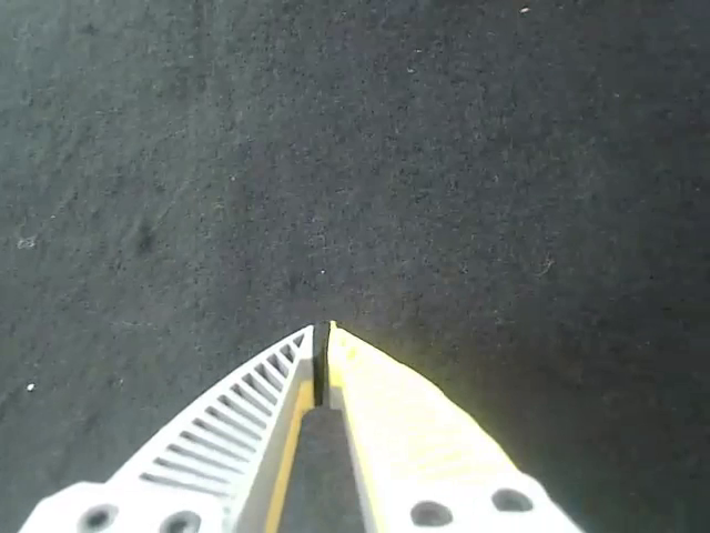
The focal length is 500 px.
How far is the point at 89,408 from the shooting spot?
0.169 m

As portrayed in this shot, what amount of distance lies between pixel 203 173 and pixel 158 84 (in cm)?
4.5

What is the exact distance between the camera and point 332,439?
14.9cm

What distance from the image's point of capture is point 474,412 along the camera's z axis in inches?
5.62

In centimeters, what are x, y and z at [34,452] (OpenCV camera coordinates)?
(-10.3, 6.5, 17.0)

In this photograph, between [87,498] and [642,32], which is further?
[642,32]

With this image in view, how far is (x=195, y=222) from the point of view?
0.584ft

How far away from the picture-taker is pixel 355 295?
0.159m

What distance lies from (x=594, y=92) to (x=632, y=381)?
0.088 m

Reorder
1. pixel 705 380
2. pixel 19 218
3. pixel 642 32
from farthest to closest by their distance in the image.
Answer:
1. pixel 19 218
2. pixel 642 32
3. pixel 705 380

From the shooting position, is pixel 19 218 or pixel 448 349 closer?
pixel 448 349

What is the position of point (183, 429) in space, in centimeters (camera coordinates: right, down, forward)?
(-2.9, 3.1, 9.2)

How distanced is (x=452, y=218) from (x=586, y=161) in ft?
0.142

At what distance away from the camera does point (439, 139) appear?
16.6cm

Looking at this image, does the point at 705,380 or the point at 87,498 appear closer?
the point at 87,498

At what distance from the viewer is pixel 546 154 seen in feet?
0.515

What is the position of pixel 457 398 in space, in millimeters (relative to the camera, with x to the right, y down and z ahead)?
(33, 40, 145)

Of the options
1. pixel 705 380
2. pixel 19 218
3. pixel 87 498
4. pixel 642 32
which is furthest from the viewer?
pixel 19 218

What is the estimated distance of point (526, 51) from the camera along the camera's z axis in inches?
6.58

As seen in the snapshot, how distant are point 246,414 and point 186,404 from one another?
0.075m

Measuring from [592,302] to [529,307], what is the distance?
0.017 m

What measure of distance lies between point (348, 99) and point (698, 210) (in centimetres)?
11.3

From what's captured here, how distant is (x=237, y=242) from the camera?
0.172 meters
